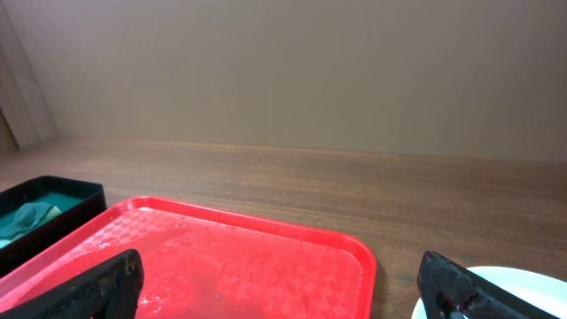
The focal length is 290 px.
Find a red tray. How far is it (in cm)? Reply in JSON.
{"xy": [236, 265], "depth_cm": 34.3}
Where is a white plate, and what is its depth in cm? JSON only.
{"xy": [538, 288], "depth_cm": 25.9}
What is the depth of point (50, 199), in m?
0.522
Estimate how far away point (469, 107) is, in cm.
52.6
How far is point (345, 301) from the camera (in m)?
0.288
